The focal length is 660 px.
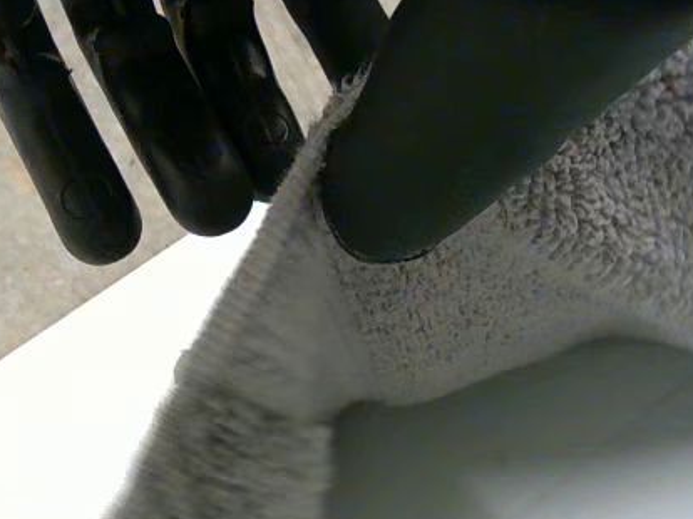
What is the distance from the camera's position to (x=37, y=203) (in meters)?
0.653

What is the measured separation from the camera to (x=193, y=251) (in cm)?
66.0

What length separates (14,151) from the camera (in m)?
0.631

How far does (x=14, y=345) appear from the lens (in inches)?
26.89

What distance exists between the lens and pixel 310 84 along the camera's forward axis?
73.1cm

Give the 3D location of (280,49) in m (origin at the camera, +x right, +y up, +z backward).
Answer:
(-0.073, 0.230, -0.708)

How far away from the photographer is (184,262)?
0.649 meters

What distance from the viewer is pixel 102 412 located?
0.461m

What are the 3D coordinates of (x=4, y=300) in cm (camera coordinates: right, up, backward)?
(-36.3, -4.4, -66.6)

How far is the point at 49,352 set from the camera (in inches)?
24.56

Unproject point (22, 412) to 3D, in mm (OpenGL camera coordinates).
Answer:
(-273, -130, -534)

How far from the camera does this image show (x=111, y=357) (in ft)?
1.769
